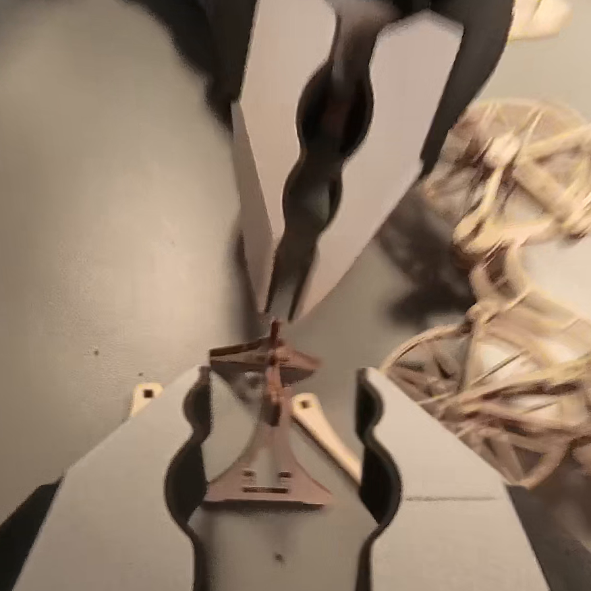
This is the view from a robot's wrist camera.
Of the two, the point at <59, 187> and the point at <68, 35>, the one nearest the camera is the point at <59, 187>.
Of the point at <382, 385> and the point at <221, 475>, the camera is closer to the point at <382, 385>.
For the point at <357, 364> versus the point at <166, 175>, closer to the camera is the point at <357, 364>.
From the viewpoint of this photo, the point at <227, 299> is 21.5 centimetres away.
